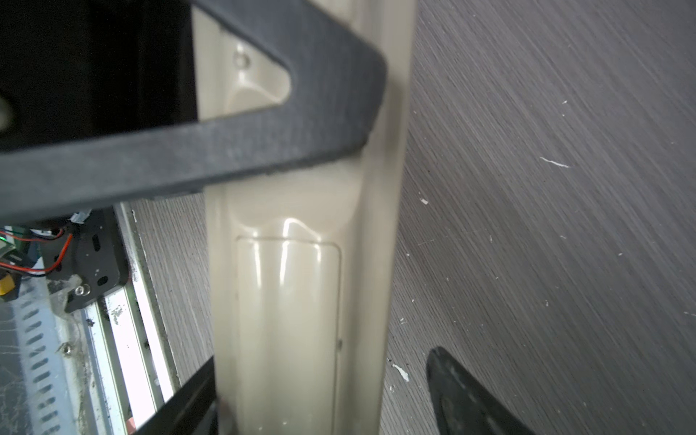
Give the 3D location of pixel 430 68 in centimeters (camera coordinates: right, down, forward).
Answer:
(9.7, -14.0, 23.9)

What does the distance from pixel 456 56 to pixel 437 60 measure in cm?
1.8

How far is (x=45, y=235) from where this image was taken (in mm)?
232

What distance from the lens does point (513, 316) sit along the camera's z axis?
19.5cm

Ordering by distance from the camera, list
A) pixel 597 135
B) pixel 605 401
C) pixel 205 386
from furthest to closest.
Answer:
pixel 597 135
pixel 605 401
pixel 205 386

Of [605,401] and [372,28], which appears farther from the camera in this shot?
[605,401]

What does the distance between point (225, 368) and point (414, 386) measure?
0.598ft

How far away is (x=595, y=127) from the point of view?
21.4cm

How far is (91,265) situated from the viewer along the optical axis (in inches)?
9.00

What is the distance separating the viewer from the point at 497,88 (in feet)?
0.752

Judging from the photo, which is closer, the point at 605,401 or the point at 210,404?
the point at 210,404

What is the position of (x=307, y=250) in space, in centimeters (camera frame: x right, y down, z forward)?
(-0.5, 0.6, 5.2)

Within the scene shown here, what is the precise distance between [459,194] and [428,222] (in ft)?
0.121

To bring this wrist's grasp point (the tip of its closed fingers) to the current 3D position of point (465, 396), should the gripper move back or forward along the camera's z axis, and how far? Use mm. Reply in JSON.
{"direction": "back", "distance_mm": 23}

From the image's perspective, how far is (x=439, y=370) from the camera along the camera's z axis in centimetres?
8.5

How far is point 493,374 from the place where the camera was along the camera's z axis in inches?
7.44

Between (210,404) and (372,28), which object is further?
(210,404)

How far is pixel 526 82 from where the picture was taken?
227 mm

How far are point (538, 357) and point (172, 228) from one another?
1.093 feet

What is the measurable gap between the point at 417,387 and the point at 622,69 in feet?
1.045

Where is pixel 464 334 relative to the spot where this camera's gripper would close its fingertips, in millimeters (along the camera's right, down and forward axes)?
(108, 35, 101)

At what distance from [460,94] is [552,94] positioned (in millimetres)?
80

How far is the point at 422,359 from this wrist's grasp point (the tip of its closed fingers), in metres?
0.136

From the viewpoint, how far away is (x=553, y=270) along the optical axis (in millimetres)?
198

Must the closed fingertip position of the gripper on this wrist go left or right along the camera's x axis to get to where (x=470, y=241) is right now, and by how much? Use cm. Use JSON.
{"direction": "right", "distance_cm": 11.9}

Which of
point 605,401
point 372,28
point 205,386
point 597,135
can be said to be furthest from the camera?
point 597,135

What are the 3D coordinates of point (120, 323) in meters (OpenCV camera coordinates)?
(-0.195, 0.090, 0.226)
